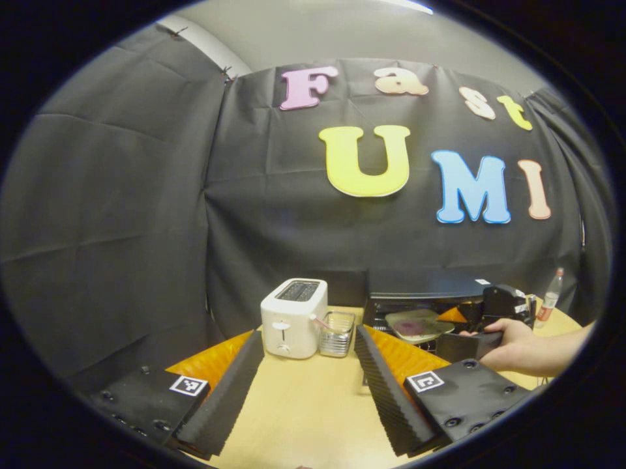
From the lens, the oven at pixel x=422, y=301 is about 39 cm away.
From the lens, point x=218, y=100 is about 82 cm away.
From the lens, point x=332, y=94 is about 78 cm away.
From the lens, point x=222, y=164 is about 83 cm away.
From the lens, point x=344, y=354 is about 46 cm away.
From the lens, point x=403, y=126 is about 71 cm away.
